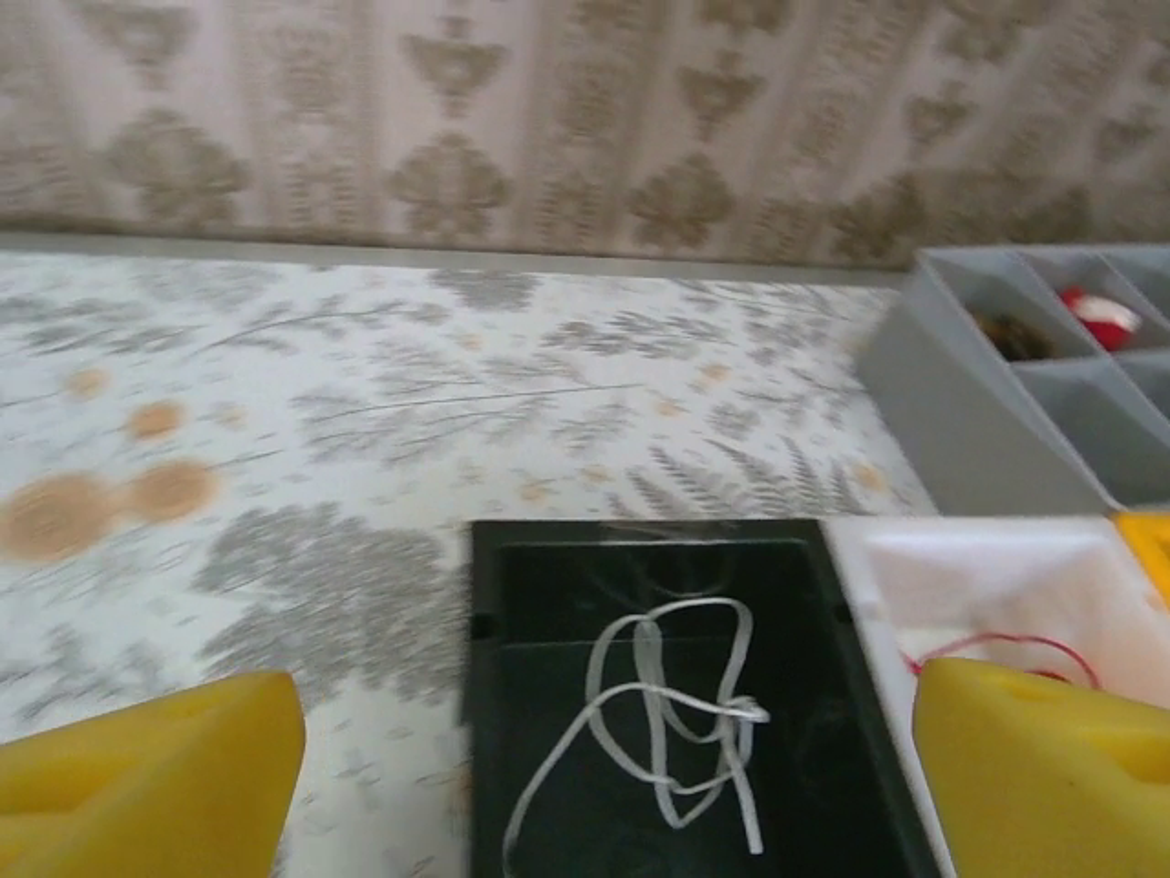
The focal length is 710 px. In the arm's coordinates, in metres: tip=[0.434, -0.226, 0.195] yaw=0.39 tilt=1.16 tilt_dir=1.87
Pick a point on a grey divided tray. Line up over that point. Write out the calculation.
Grey divided tray: pixel (969, 443)
Where the gripper would land: (518, 845)
Error right in the picture: about 0.204 m
Error up in the picture: about 0.178 m
Picture right, in the arm's axes = (cos(yaw), sin(yaw)) = (cos(0.39), sin(0.39)) = (0.925, 0.380)
Picture up, in the arm's axes = (-sin(yaw), cos(yaw)) = (-0.380, 0.925)
Move = error right * picture right + error up * picture up = 0.204 * (0.925, 0.380) + 0.178 * (-0.380, 0.925) = (0.121, 0.242) m
Target = tip + move = (0.434, -0.226) + (0.121, 0.242) = (0.555, 0.016) m
Length of the move = sqrt(0.121^2 + 0.242^2) = 0.271 m
Lined up to begin with (within 0.02 m)? 0.271 >= 0.02, so no
